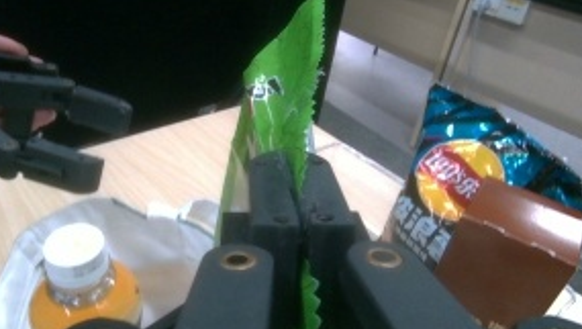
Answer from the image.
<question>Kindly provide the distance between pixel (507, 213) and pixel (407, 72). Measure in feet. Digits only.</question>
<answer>7.9</answer>
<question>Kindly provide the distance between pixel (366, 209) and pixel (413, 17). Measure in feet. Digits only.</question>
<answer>4.5</answer>
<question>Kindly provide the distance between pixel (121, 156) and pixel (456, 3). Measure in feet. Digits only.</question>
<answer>4.6</answer>
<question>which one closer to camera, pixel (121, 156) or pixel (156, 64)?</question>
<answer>pixel (121, 156)</answer>
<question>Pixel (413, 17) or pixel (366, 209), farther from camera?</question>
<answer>pixel (413, 17)</answer>
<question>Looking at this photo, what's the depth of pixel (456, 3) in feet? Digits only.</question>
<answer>5.1</answer>
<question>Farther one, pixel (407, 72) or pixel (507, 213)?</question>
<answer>pixel (407, 72)</answer>
